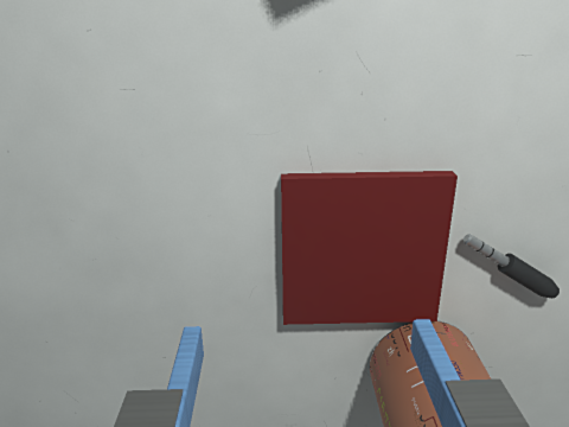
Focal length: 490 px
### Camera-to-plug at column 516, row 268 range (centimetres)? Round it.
27

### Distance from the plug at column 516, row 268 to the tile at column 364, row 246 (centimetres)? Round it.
9

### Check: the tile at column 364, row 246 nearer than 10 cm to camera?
No

